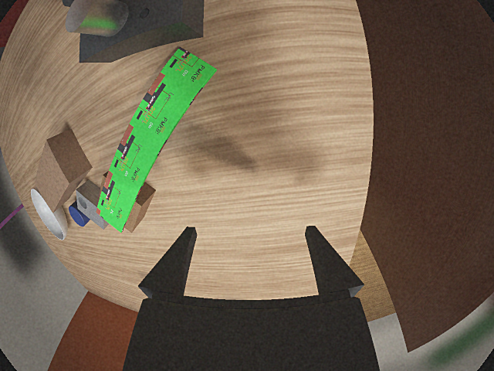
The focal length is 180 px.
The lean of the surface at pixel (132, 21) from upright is 90°.
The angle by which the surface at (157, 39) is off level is 90°.
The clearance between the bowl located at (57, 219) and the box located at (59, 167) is 0.032 m.
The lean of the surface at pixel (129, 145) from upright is 77°.
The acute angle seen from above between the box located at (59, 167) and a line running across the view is 27°.
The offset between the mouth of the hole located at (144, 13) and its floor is 0.004 m.
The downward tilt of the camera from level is 60°.
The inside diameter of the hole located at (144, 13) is 0.009 m.
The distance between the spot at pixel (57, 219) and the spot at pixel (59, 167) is 0.202 m.
